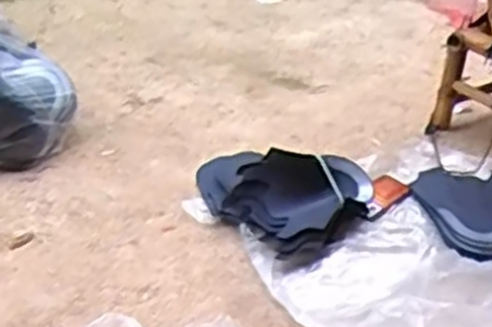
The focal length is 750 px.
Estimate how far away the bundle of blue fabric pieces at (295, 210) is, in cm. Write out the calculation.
Edge pixels: (198, 190), (369, 211)
Physical size ≈ 33.8 cm
Apparent size = sqrt((369 - 198)^2 + (211 - 190)^2) = 172 px
Distance from the camera = focal length * physical size / apparent size = 750 * 33.8 / 172 = 147.4 cm
